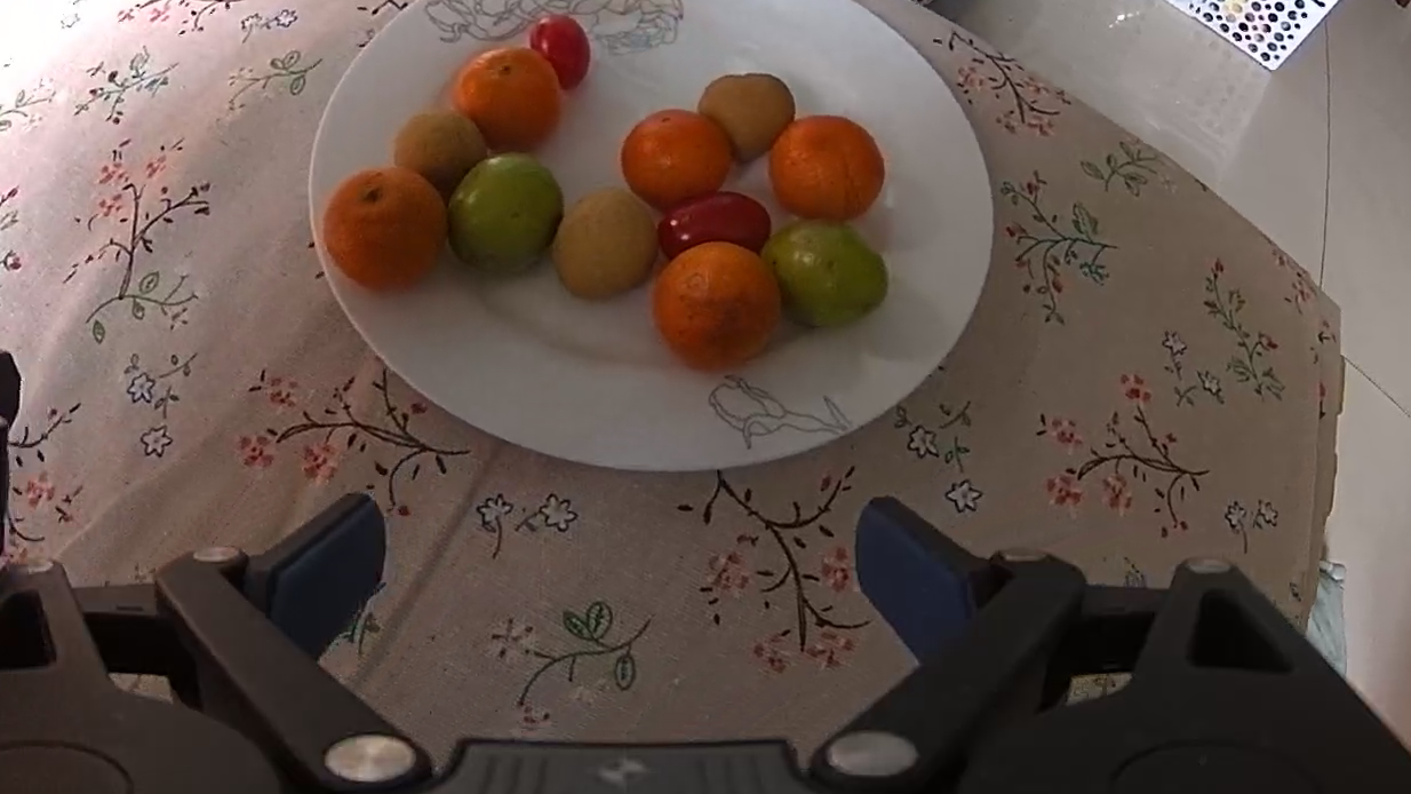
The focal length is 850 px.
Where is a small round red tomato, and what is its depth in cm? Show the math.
Position in the image: (717, 217)
Opposite edges: (659, 228), (770, 218)
Size in the image = sqrt((770 - 659)^2 + (228 - 218)^2) = 111 px
Actual size: about 3.0 cm
Depth = focal length * actual size / size in the image = 850 * 3.0 / 111 = 23.0 cm
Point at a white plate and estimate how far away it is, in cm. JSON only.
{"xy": [571, 378], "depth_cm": 21.3}
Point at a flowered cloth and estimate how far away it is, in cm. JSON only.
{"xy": [81, 187], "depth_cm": 25.3}
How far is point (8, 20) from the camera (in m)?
0.303
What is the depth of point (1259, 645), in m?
0.063
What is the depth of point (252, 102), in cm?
27.1
